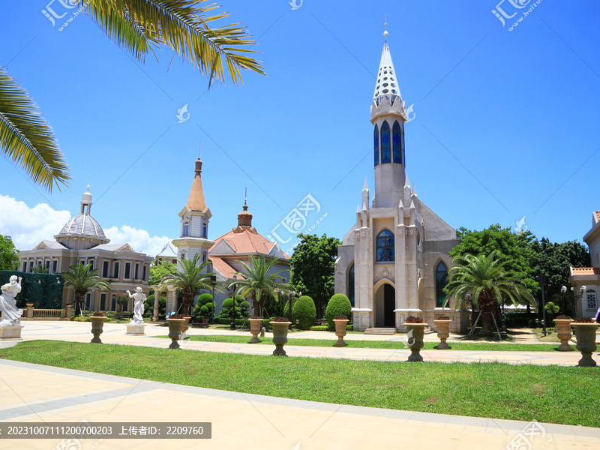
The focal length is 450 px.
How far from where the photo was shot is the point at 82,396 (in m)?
8.18

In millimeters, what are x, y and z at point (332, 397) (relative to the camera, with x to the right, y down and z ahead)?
(611, 3244, 8355)

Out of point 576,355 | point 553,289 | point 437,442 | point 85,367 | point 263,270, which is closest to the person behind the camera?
point 437,442

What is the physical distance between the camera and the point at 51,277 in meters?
46.4

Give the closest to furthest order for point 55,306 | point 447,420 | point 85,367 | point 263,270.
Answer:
1. point 447,420
2. point 85,367
3. point 263,270
4. point 55,306

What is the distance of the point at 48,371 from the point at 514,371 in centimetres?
1135

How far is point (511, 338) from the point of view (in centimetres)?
2505

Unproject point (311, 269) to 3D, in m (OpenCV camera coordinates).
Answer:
(1.09, 4.20, 41.85)

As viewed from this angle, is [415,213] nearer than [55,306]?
Yes

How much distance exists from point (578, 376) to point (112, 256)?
58850 mm

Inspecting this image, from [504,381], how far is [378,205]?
26.1 metres

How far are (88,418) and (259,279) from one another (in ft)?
84.4

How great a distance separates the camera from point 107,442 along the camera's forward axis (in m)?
5.48

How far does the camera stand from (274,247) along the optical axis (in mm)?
58353

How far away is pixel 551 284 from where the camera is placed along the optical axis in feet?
128

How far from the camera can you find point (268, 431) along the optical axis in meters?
6.14

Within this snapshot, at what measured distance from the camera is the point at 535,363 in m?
12.7

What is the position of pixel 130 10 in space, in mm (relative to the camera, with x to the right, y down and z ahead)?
(-2328, -2932, 6086)

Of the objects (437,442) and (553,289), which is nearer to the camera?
(437,442)

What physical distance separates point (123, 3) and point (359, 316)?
29111 millimetres

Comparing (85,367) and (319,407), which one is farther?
(85,367)

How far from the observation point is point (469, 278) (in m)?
24.3

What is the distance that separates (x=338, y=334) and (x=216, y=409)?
533 inches
